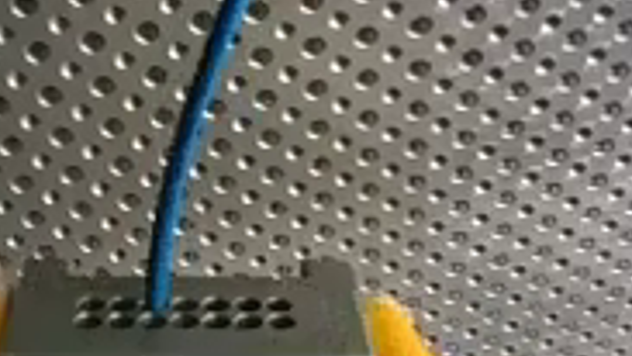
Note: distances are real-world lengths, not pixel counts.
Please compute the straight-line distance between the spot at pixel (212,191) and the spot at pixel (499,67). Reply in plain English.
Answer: As the crow flies, the spot at pixel (212,191) to the spot at pixel (499,67) is 12.3 centimeters.
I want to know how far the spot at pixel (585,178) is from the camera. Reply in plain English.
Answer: The spot at pixel (585,178) sits 47.3 centimeters from the camera.
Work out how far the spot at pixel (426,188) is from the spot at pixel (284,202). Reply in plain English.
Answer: The vector from the spot at pixel (426,188) to the spot at pixel (284,202) has a length of 6.2 centimeters.
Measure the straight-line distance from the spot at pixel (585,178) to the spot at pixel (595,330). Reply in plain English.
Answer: The Euclidean distance from the spot at pixel (585,178) to the spot at pixel (595,330) measures 11.4 centimeters.
